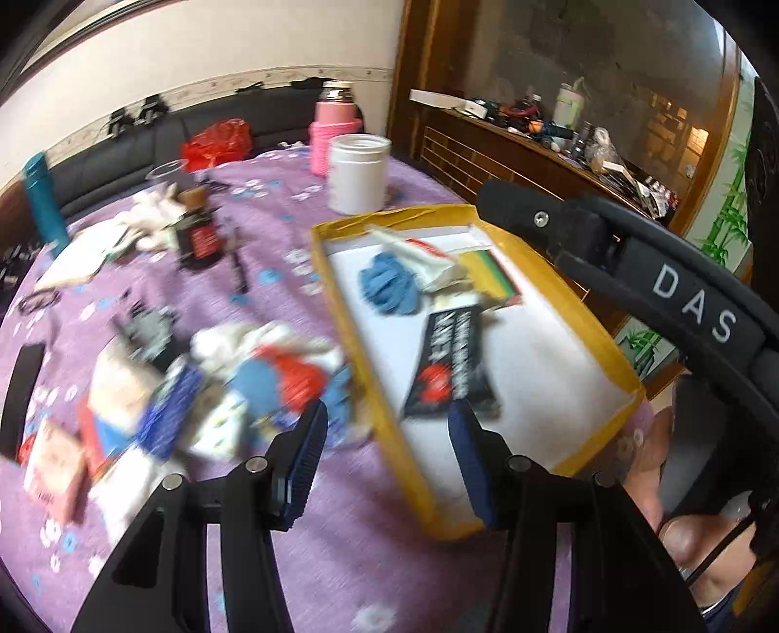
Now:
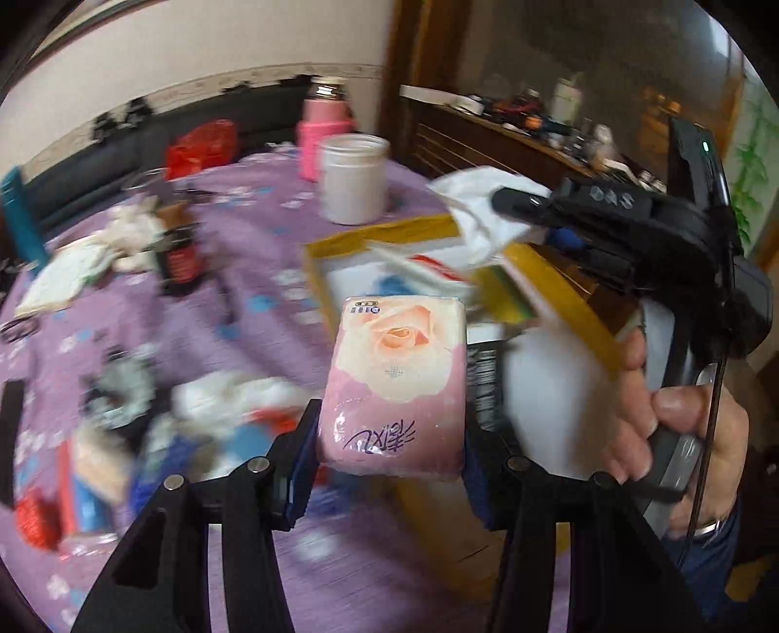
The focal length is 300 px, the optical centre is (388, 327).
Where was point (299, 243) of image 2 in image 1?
[307, 228]
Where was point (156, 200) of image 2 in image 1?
[176, 187]
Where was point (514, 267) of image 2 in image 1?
[500, 252]
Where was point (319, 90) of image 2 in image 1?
[331, 94]
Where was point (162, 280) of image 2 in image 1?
[181, 255]
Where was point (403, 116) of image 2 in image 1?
[412, 119]
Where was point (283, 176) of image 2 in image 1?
[294, 171]
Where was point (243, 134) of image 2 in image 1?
[256, 134]
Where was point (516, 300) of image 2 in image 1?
[501, 279]
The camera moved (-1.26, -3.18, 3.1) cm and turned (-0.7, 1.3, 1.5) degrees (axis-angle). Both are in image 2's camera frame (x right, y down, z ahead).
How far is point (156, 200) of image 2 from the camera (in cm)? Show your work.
In image 1: (176, 187)
Lens distortion: too large to triangulate
Depth by eye ≈ 30.2 cm
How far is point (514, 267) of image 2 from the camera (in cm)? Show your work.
In image 1: (500, 252)
Lens distortion: too large to triangulate
Depth by eye ≈ 33.4 cm
